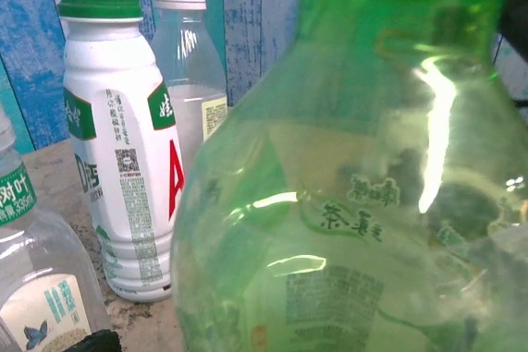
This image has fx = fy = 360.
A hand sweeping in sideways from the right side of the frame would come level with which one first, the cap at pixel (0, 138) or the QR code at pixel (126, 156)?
the QR code
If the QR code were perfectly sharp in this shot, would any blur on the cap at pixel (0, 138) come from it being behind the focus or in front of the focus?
in front of the focus
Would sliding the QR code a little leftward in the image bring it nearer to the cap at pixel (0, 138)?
yes
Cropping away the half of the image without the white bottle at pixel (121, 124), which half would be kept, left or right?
left
